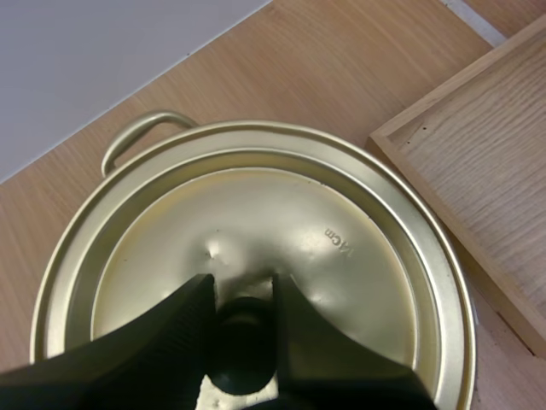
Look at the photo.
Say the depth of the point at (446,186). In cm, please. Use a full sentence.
From where the picture was taken, the point at (446,186) is about 21.1 cm away.

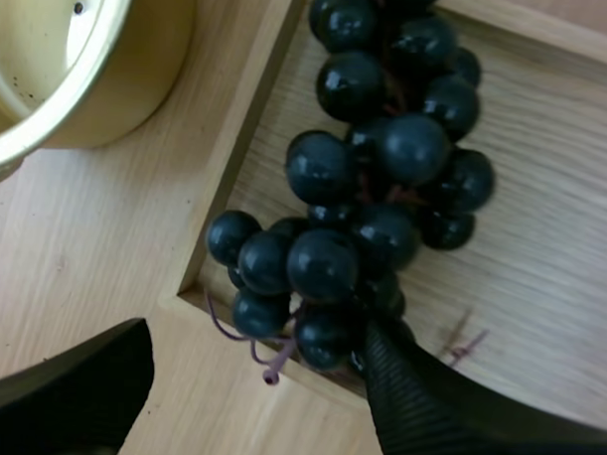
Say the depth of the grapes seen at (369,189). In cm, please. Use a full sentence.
From where the picture was taken, the grapes seen at (369,189) is about 12.0 cm away.

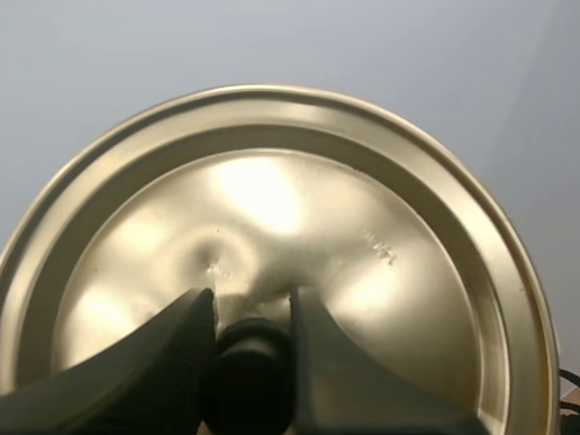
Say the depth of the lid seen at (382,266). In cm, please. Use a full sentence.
From where the picture was taken, the lid seen at (382,266) is about 14.2 cm away.

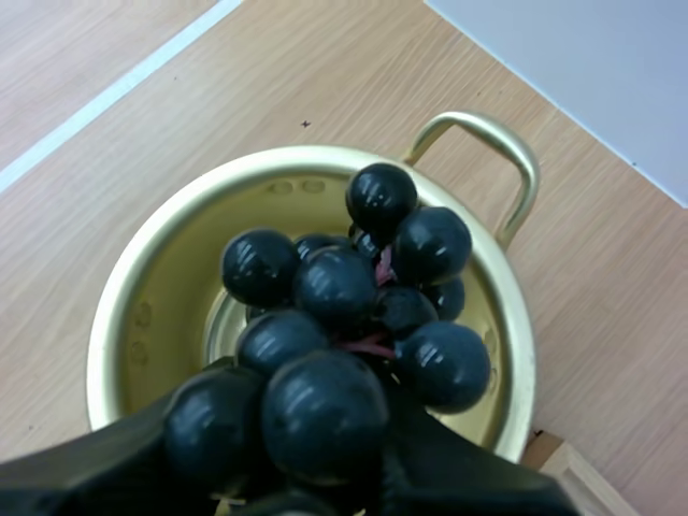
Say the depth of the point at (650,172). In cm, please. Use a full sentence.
From where the picture was taken, the point at (650,172) is about 23.7 cm away.

